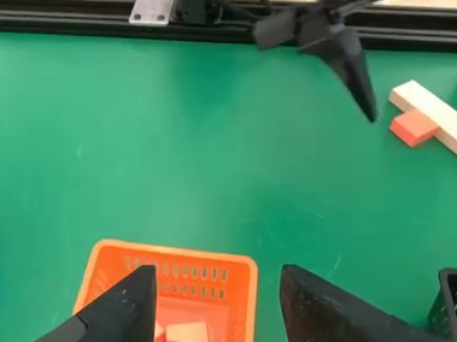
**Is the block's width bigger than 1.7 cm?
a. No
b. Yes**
b.

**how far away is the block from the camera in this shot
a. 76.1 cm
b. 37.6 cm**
b.

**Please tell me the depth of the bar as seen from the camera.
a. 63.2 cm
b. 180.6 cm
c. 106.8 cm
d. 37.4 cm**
d.

